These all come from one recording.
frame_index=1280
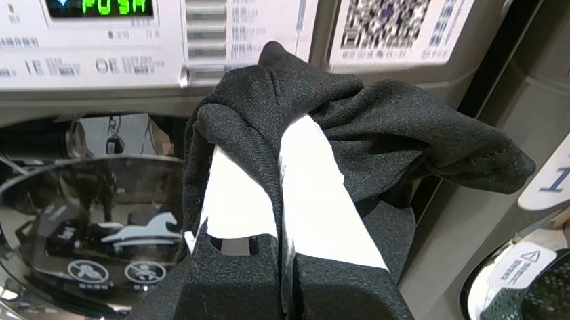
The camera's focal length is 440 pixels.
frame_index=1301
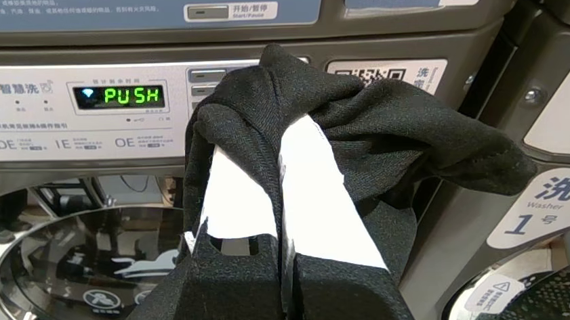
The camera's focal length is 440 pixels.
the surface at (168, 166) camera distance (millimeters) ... 400
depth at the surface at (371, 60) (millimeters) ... 356
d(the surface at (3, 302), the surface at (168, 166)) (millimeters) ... 374
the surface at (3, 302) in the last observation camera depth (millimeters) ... 568
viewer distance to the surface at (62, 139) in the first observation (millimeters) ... 372
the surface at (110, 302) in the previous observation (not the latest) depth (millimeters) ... 615
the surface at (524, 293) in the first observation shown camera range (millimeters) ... 642
